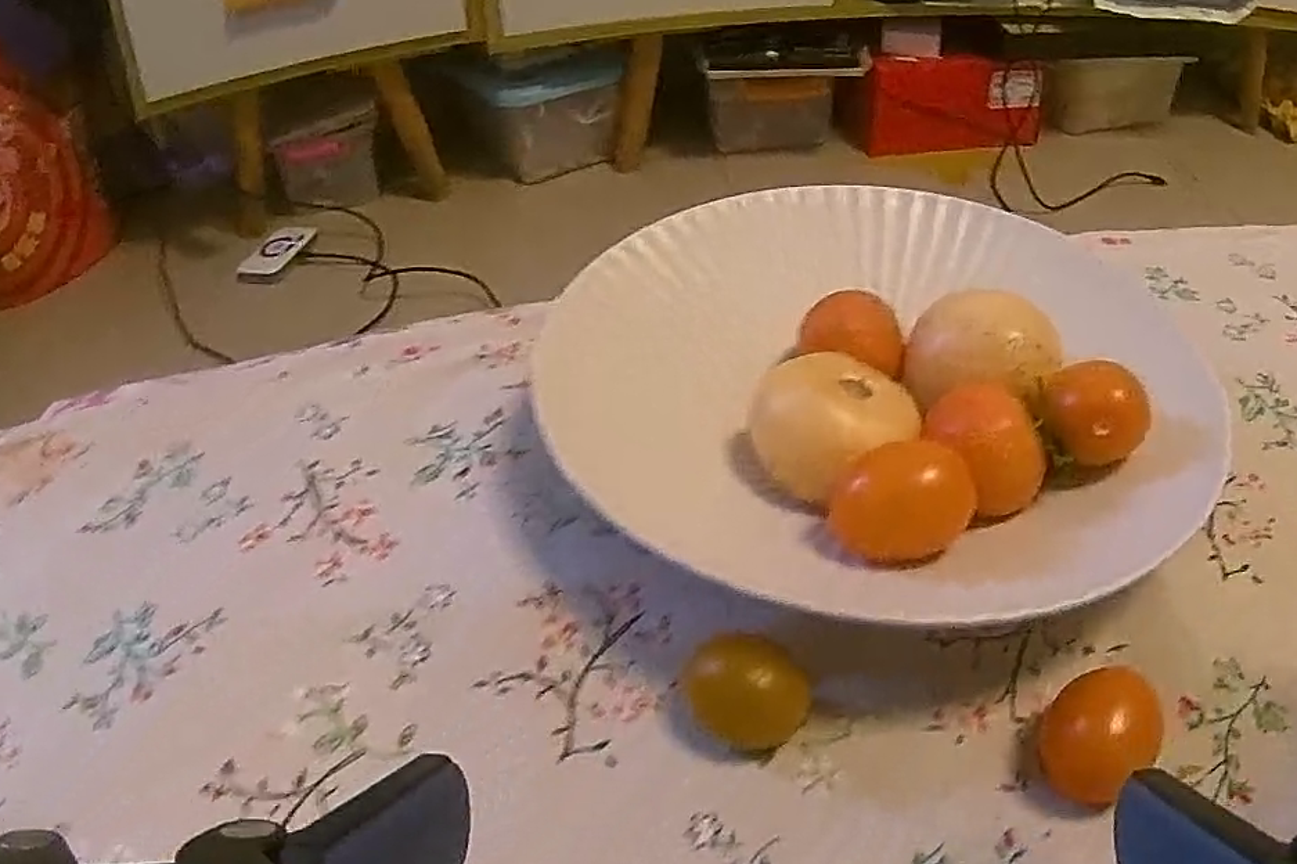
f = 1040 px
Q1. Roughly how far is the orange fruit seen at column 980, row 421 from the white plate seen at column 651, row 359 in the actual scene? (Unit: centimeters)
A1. 10.9 centimeters

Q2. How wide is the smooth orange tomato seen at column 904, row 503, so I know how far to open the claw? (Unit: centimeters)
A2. 3.7 centimeters

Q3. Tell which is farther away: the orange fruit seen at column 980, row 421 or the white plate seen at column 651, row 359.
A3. The white plate

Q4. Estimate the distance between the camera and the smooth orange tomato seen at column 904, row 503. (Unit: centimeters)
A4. 26.0 centimeters

